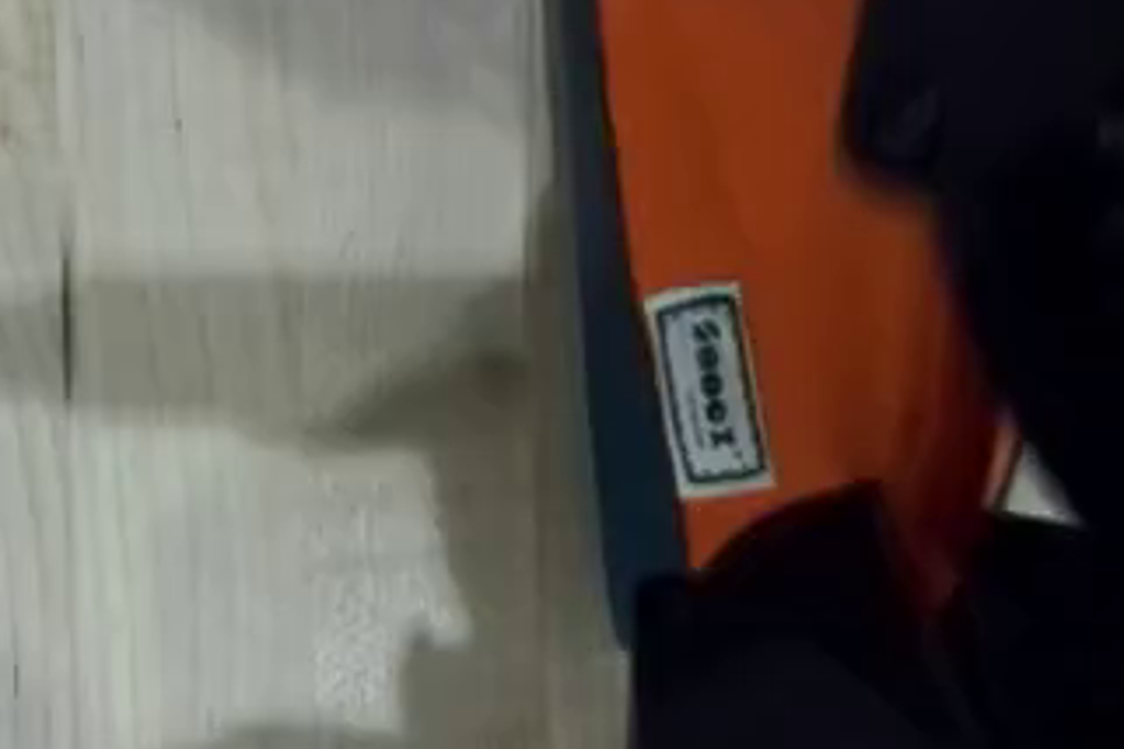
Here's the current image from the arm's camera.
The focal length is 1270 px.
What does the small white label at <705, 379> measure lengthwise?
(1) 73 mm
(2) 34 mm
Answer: 2
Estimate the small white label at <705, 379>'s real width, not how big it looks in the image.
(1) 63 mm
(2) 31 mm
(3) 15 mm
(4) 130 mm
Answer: 3
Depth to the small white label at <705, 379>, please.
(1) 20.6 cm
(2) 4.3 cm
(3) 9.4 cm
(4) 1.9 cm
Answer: 1
